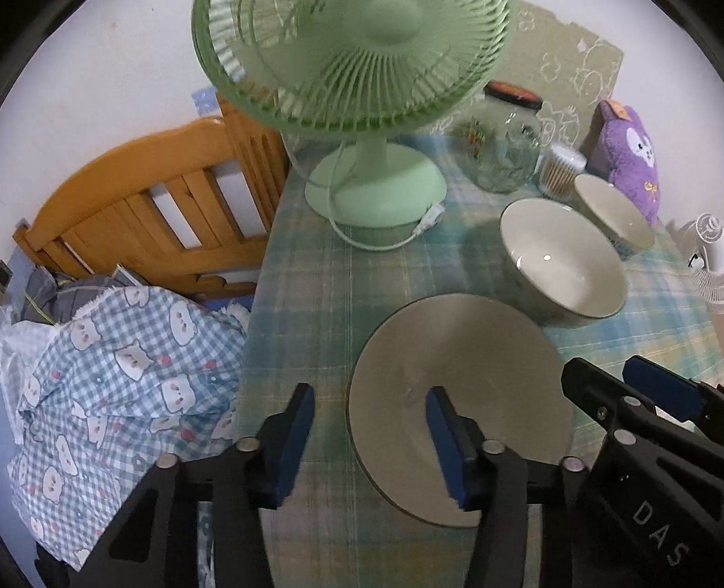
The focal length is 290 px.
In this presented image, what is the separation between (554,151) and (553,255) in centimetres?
18.2

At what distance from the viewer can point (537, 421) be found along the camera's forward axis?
0.413 feet

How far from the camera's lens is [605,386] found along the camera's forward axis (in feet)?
0.24

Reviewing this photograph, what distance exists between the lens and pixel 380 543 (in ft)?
0.45

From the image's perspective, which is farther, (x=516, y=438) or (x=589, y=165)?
(x=589, y=165)

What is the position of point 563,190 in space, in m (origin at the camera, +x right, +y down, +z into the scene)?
(0.279, -0.151, 0.307)

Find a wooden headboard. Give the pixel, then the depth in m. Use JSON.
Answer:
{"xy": [148, 197], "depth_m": 0.430}

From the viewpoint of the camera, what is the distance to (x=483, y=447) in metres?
0.07

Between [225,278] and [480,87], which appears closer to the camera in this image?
[480,87]

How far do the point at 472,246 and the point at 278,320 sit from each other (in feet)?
0.67

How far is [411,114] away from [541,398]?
209 mm

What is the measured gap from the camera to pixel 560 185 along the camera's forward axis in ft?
1.00

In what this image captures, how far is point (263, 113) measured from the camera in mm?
159

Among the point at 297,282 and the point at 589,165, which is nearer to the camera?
the point at 297,282

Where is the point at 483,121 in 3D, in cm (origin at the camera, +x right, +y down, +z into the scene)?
(13.9, -20.5, 26.6)

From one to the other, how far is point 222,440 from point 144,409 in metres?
0.19

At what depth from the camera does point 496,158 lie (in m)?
0.29

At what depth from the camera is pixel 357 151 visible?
0.959ft
